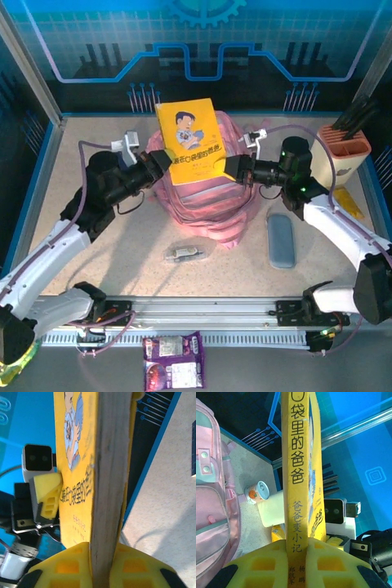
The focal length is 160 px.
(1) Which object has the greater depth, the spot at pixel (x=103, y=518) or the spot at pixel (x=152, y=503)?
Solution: The spot at pixel (x=152, y=503) is further.
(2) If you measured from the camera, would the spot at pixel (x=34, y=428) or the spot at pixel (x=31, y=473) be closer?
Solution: The spot at pixel (x=31, y=473).
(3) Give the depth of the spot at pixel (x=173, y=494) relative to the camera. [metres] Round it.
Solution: It's about 0.49 metres away.
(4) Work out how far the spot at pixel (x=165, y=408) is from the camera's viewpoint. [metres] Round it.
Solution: It's roughly 0.71 metres from the lens.
